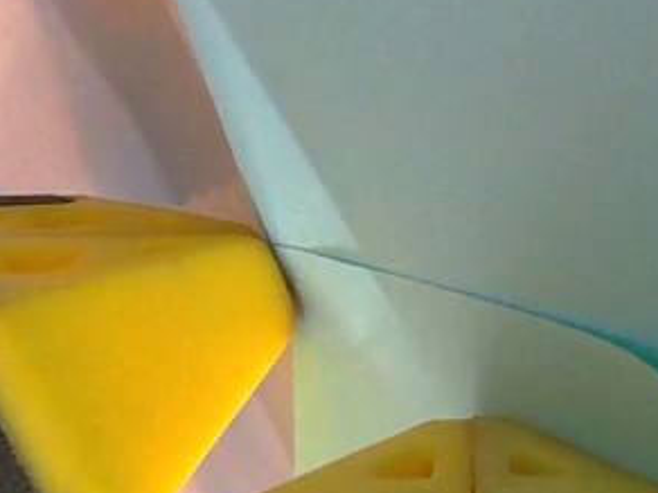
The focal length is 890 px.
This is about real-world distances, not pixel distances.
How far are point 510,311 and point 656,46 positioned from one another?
3.4 centimetres

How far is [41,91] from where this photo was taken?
198mm

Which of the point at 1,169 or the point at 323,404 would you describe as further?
the point at 1,169

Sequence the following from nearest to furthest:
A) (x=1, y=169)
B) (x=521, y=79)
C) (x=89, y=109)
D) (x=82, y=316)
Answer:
(x=521, y=79), (x=82, y=316), (x=89, y=109), (x=1, y=169)

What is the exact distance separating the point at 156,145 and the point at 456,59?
0.287ft

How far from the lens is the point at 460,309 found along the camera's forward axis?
0.291ft

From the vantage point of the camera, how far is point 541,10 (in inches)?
2.39

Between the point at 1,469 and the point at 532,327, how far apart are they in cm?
5.8

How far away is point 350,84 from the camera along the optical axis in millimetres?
87

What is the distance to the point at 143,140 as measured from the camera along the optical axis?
0.15 m

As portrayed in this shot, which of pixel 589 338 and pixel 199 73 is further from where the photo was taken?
pixel 199 73

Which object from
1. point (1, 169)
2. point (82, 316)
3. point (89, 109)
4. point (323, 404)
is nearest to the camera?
point (82, 316)

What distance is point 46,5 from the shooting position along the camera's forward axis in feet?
0.55

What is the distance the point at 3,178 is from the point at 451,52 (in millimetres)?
241

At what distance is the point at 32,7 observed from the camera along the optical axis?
17.6cm

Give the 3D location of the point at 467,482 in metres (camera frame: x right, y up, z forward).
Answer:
(0.012, -0.020, 0.078)

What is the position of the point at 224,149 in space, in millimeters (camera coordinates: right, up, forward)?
(-14, 14, 125)

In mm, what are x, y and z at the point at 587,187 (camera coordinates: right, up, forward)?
(20, 4, 65)

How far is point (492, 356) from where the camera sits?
87 millimetres

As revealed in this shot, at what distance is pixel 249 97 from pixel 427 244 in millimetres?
32

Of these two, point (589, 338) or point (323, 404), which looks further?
point (323, 404)

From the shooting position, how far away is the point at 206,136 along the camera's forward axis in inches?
5.05
